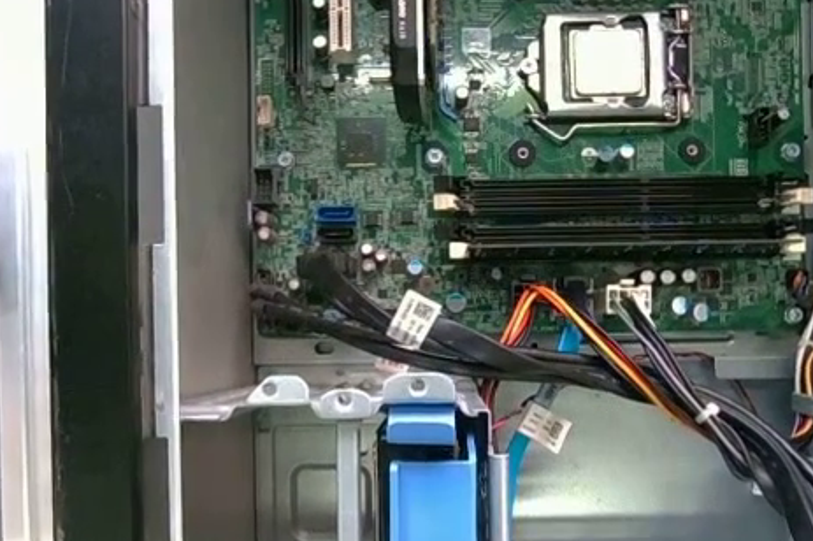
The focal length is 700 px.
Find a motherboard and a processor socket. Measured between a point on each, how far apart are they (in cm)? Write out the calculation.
Motherboard: pixel (501, 104), depth ~ 30.7 cm
Processor socket: pixel (597, 67), depth ~ 30.2 cm
Difference in the image plane ~ 4.4 cm
Depth difference = 30.7 - 30.2 = 0.5 cm
Total distance = sqrt(difference in the image plane**2 + depth difference**2) = sqrt(4.4**2 + 0.5**2) = 4.4 cm
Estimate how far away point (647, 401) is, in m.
0.258
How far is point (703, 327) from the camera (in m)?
0.306
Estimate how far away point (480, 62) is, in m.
0.307
